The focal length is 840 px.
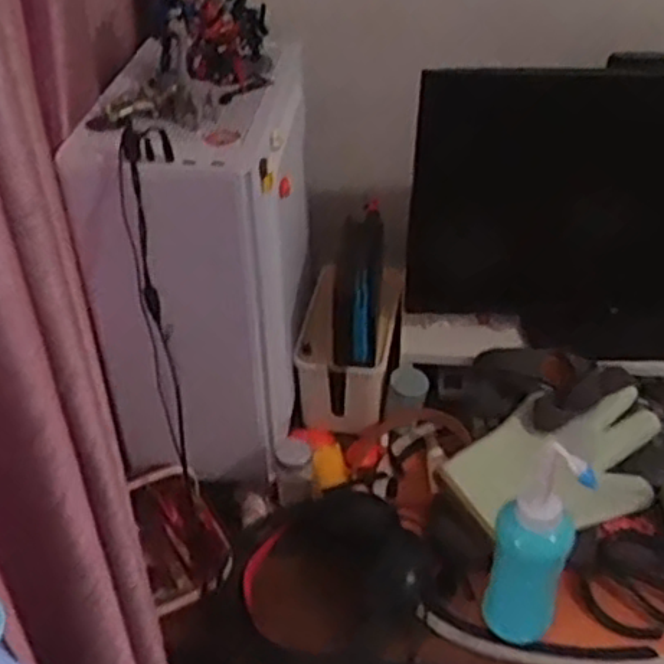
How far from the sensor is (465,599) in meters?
0.875

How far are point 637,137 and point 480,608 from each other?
1.805ft

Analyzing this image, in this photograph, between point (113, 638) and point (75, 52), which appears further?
point (75, 52)

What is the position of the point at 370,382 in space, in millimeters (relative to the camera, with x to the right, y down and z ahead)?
(49, 63, 1048)

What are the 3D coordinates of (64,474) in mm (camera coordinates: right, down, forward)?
(-176, 94, 558)

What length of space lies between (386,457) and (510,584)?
288mm

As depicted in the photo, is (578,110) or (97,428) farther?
(578,110)

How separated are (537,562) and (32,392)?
19.26 inches

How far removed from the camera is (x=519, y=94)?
922mm

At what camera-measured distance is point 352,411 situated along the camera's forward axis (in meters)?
1.070

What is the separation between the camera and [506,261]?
4.447 feet

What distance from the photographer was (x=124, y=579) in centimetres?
68.0

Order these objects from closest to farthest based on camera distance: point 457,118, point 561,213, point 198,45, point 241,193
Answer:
1. point 241,193
2. point 198,45
3. point 457,118
4. point 561,213

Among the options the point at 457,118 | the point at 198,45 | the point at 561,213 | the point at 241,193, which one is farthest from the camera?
the point at 561,213

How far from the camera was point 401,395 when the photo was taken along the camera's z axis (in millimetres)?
1063

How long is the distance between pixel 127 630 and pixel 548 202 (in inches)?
31.51

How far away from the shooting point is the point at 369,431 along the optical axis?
1.124 m

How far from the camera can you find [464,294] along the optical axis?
1.470 meters

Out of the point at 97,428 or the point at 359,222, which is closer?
the point at 97,428

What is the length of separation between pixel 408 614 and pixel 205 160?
0.515 m

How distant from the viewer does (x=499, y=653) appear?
863 millimetres

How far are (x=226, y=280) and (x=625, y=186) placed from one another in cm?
55.8

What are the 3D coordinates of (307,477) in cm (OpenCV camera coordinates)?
(-2.8, 16.6, 95.9)
